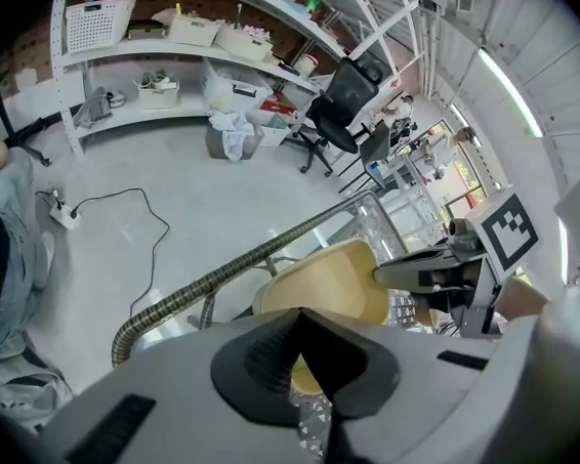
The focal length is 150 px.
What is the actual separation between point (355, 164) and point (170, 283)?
2.514m

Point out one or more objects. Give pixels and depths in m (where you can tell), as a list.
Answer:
- tan container (331, 281)
- office chair (346, 102): 1.191 m

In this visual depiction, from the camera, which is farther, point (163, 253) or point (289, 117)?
point (289, 117)

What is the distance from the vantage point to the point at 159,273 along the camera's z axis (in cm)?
57.2

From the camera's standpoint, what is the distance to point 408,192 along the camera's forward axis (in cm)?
128.9

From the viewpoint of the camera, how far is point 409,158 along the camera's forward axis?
1512 mm

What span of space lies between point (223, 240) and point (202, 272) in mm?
205

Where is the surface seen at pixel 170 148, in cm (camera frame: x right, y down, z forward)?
(-79.0, -55.5, 81.1)

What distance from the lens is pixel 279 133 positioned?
1232mm

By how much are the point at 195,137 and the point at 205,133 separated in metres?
0.099

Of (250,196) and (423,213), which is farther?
(423,213)

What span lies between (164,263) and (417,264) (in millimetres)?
864

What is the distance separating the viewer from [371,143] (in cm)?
126.7

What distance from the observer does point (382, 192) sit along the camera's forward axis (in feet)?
6.586

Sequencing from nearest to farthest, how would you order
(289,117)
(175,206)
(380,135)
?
(175,206) → (380,135) → (289,117)

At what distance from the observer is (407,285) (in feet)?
0.467

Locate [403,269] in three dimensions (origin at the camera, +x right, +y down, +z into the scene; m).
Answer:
(0.128, 0.043, 0.148)

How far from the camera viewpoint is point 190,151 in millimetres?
881
